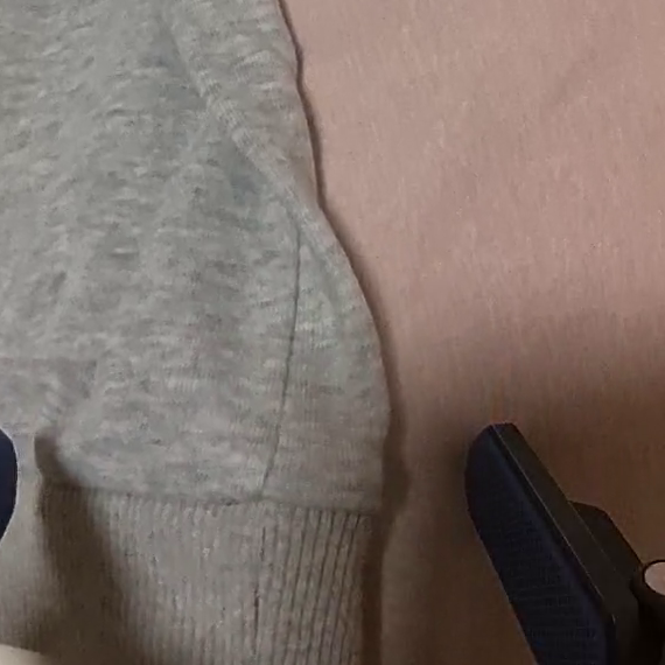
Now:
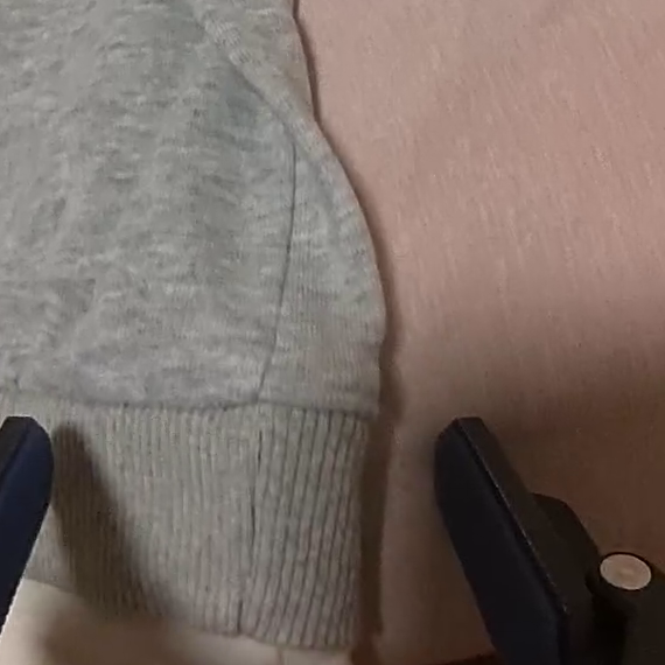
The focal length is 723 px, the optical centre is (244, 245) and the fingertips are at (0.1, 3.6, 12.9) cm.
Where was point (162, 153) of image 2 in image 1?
[163, 234]
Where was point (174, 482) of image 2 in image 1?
[177, 575]
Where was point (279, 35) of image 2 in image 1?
[283, 112]
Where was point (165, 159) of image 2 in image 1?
[166, 241]
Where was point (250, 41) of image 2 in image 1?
[253, 121]
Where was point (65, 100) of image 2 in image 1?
[63, 167]
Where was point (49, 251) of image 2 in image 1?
[48, 326]
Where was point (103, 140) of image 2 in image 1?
[102, 214]
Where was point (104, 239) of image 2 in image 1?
[105, 318]
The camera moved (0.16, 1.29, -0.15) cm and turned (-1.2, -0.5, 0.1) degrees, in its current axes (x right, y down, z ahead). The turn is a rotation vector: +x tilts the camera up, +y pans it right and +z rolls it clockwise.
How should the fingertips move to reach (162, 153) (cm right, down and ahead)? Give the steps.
In image 1: (163, 234)
Lens distortion: small
Corrected for the turn = (163, 234) rotated by (1.2, 0.5, -0.1) degrees = (169, 219)
Parallax in y = 219 − 153 = 66 px
Pixels from centre = 219 − 245 = -26 px
Depth = (focal length × move down − pixels from centre × move ahead) ÷ parallax = (723 × 1.29 − (-26) × (-0.15)) ÷ 66 = (932.67 − 3.9) ÷ 66 = 928.77 ÷ 66 = 14.1 cm
Right of the camera = (x − centre x) × depth ÷ focal length = (162 − 244) × 14.1 ÷ 723 = -1.6 cm
Down from the camera = (y − centre y) × depth ÷ focal length = (153 − 245) × 14.1 ÷ 723 = -1.8 cm
Offset = (right, down, depth) − fingertips = (-1.6, -1.8, 14.1) − (0.1, 3.6, 12.9) = (-1.7, -5.4, 1.2) cm
Would the fingertips close on that exact spot? no
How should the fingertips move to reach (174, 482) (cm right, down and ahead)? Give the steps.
In image 1: (177, 575)
Lens distortion: too large to triangulate
Depth by eye ≈ 11.2 cm
Right of the camera = (x − centre x) × depth ÷ focal length = (174 − 244) × 11.2 ÷ 723 = -1.1 cm
Down from the camera = (y − centre y) × depth ÷ focal length = (482 − 245) × 11.2 ÷ 723 = 3.7 cm
Offset = (right, down, depth) − fingertips = (-1.1, 3.7, 11.2) − (0.1, 3.6, 12.9) = (-1.2, 0.1, -1.7) cm
Would the fingertips close on that exact spot? yes
